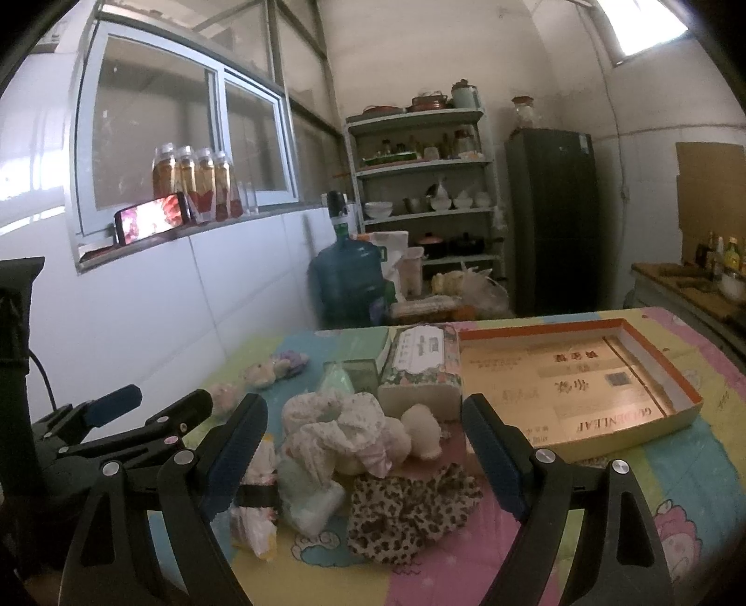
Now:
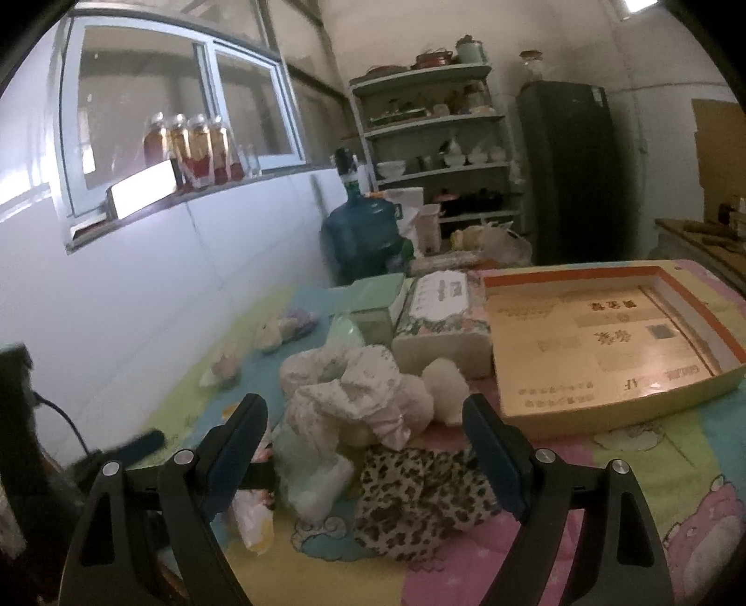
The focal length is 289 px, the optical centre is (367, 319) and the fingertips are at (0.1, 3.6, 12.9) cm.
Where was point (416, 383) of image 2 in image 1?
[397, 425]
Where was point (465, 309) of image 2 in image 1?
[440, 363]
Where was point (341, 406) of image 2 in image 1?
[340, 442]
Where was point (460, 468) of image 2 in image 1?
[432, 492]
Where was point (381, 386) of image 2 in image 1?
[370, 427]
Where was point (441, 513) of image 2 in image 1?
[417, 526]
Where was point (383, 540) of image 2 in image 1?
[371, 547]
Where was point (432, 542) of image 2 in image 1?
[411, 548]
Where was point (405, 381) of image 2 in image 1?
[389, 423]
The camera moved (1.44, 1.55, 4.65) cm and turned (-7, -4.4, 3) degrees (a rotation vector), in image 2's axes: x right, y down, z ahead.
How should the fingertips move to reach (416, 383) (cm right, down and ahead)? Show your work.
In image 1: (397, 425)
Lens distortion: small
With the camera's turn undone = (397, 425) rotated by (7, 4.4, -3) degrees = (423, 385)
Shift in x = 423 - 416 = 7 px, too small to triangulate
Depth by eye: about 20.8 cm
Right of the camera: about 3.7 cm
Down from the camera: about 4.8 cm
From the fingertips = (right, down, depth) - fingertips = (3.7, 4.8, 20.8) - (0.1, 3.6, 12.9) = (3.6, 1.2, 7.9) cm
Is that point where the fingertips would close? no
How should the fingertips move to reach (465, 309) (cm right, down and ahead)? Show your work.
In image 1: (440, 363)
Lens distortion: too large to triangulate
Depth by eye: about 24.4 cm
Right of the camera: about 8.7 cm
Down from the camera: about -0.9 cm
From the fingertips = (right, down, depth) - fingertips = (8.7, -0.9, 24.4) - (0.1, 3.6, 12.9) = (8.6, -4.5, 11.5) cm
Is that point where the fingertips would close? no
